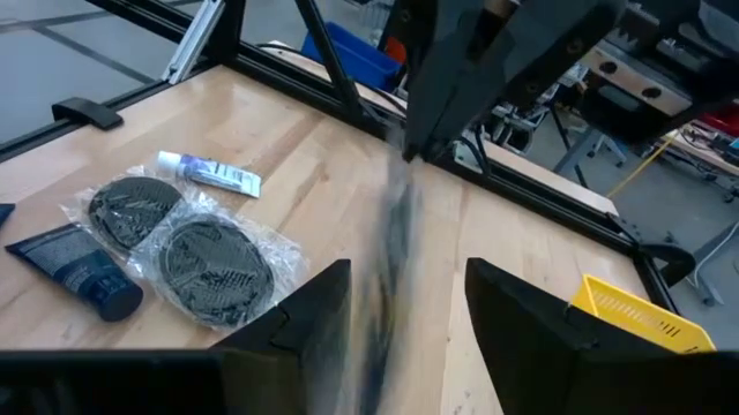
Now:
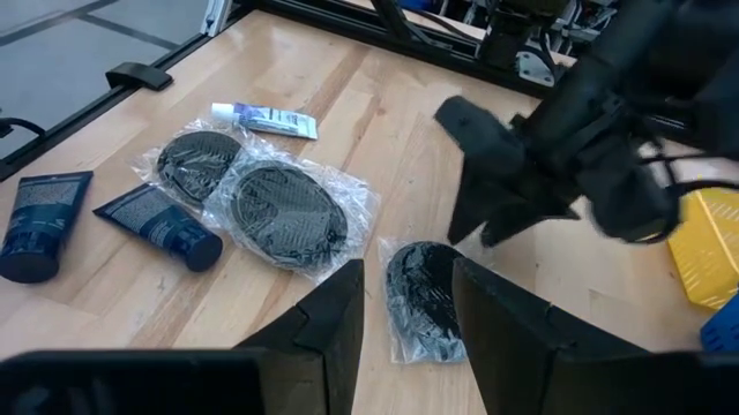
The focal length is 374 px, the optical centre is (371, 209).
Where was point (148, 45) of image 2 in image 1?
[109, 71]
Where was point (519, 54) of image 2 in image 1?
[455, 142]
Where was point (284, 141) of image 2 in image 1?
[226, 196]
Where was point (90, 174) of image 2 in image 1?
[11, 207]
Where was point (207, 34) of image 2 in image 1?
[168, 80]
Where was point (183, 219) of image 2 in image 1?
[105, 266]
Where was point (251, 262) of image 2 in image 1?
[170, 316]
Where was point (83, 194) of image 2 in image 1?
[0, 228]
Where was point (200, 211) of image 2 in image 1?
[125, 258]
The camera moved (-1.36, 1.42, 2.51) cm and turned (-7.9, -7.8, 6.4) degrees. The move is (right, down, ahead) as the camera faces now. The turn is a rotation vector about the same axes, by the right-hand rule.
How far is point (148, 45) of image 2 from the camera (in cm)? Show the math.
In image 1: (109, 71)
Lens distortion: small
Without the rotation = (109, 71) rotated by (7.9, 7.8, -6.4) degrees = (151, 51)
Parallax in y = 51 - 45 = 6 px, too small to triangulate
Estimated depth ≈ 187.8 cm
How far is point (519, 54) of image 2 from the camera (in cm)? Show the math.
In image 1: (455, 142)
Lens distortion: small
Without the rotation = (455, 142) rotated by (7.9, 7.8, -6.4) degrees = (503, 70)
Parallax in x = 503 - 519 = -16 px
Pixels from centre = 503 - 371 = 132 px
Depth = (focal length * move right - pixels from centre * move ahead) / parallax = (374 * (-1.36) - 132 * 2.51) / (-16) = (-508.64 - 331.32) / (-16) = -839.96 / (-16) = 52.5 cm
